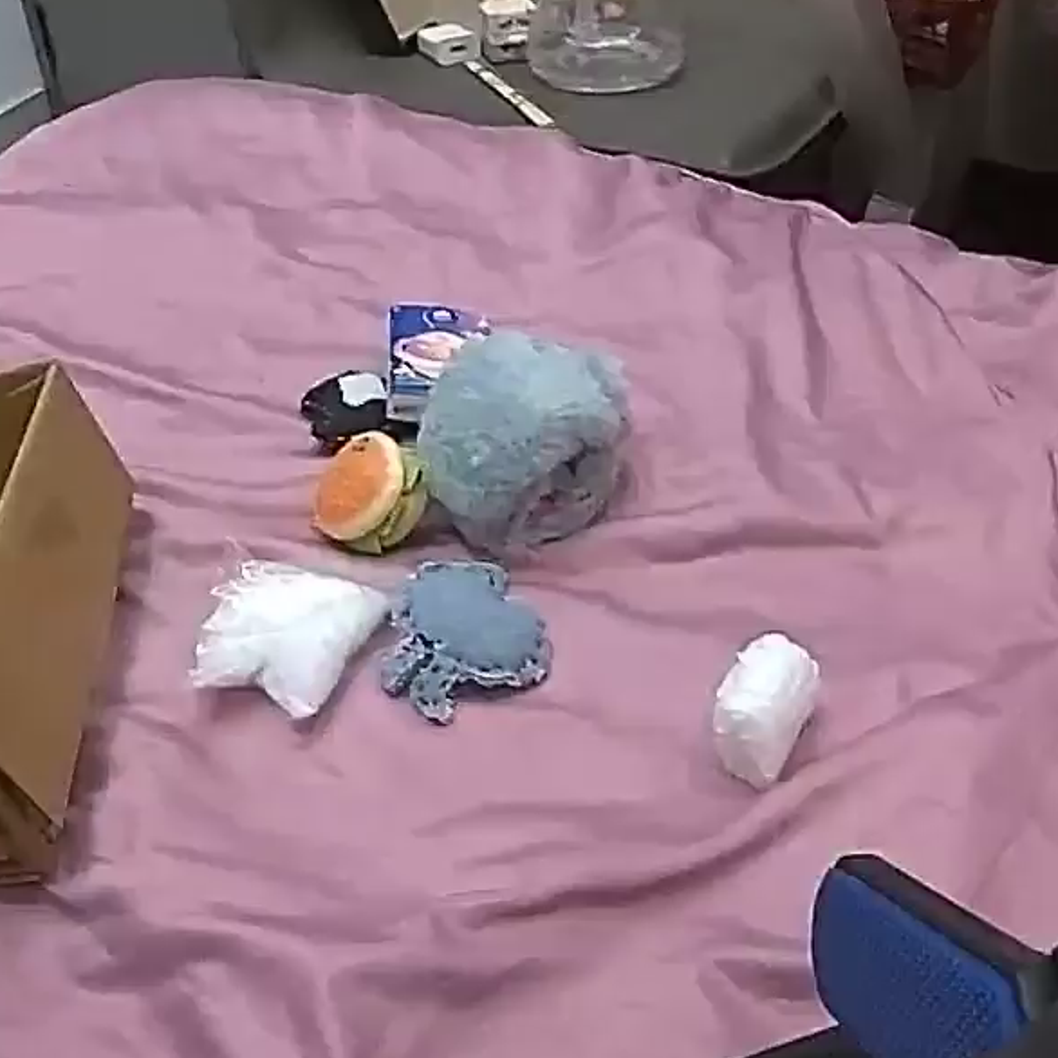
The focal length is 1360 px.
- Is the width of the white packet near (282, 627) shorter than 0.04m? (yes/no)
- No
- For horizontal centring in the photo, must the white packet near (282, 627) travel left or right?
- Right
